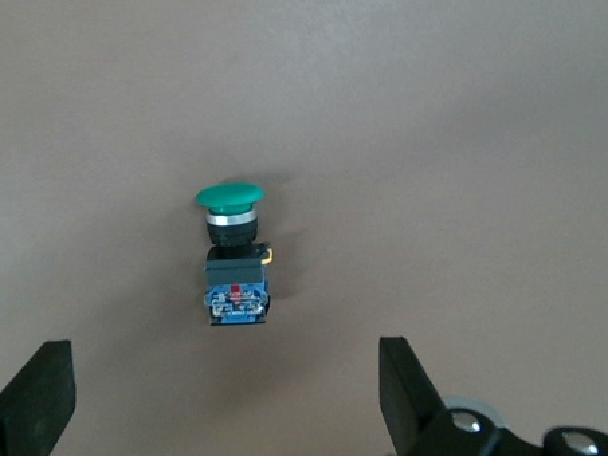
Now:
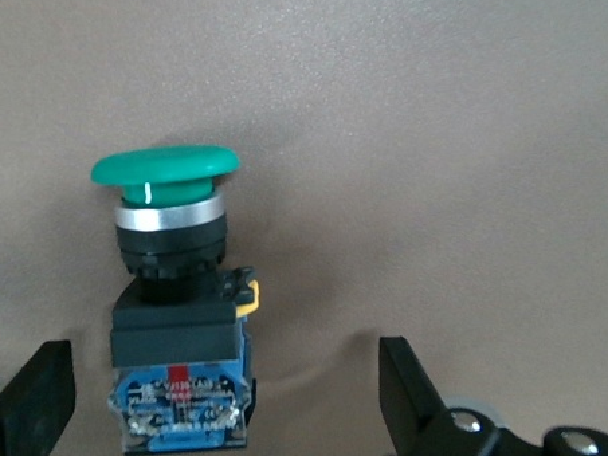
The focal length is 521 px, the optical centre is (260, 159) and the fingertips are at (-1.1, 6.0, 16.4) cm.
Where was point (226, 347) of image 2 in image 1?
[257, 277]
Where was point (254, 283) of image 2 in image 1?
[269, 250]
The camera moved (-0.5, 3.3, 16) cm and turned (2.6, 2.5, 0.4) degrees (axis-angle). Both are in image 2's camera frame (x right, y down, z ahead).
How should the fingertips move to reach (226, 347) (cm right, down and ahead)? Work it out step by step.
Match in image 1: (257, 277)
Lens distortion: small
Without the rotation = (257, 277) rotated by (-2.6, -2.5, -0.4) degrees = (235, 302)
Disparity in y = 302 - 347 = -45 px
Pixels from centre = 302 - 159 = 143 px
Depth = (focal length * move down - pixels from centre * move ahead) / disparity = (521 * 3.3 - 143 * 16) / (-45) = (1719.3 - 2288) / (-45) = -568.7 / (-45) = 12.6 cm
Right of the camera = (x - centre x) * depth / focal length = (226 - 260) * 12.6 / 521 = -0.8 cm
Down from the camera = (y - centre y) * depth / focal length = (347 - 159) * 12.6 / 521 = 4.5 cm
From the fingertips = (right, down, depth) - fingertips = (-0.8, 4.5, 12.6) - (-1.1, 6.0, 16.4) = (0.3, -1.5, -3.8) cm
Would the fingertips close on that exact spot? maybe
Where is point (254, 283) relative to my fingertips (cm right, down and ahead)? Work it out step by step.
Match in image 1: (269, 250)
Lens distortion: small
Without the rotation = (269, 250) rotated by (-2.6, -2.5, -0.4) degrees = (247, 275)
Disparity in y = 275 - 283 = -8 px, too small to triangulate
Estimated depth ~ 15.0 cm
Right of the camera = (x - centre x) * depth / focal length = (254 - 260) * 15.0 / 521 = -0.2 cm
Down from the camera = (y - centre y) * depth / focal length = (283 - 159) * 15.0 / 521 = 3.6 cm
From the fingertips = (right, down, depth) - fingertips = (-0.2, 3.6, 15.0) - (-1.1, 6.0, 16.4) = (0.9, -2.4, -1.4) cm
Would the fingertips close on that exact spot? no
